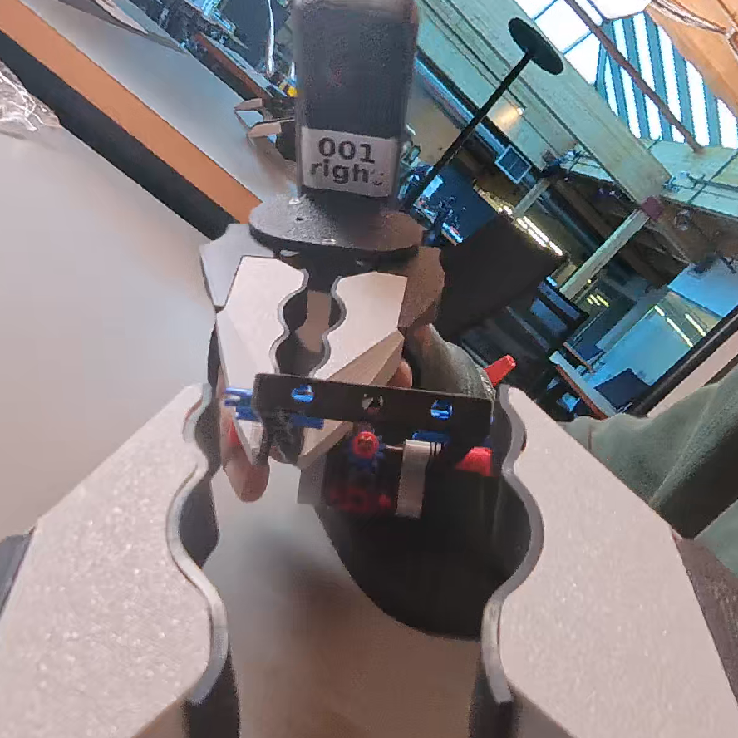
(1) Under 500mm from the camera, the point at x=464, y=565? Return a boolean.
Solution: True
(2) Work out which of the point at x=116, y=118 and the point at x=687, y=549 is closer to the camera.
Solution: The point at x=687, y=549
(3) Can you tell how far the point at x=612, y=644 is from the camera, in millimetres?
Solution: 73mm
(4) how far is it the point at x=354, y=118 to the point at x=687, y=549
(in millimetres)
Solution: 232mm
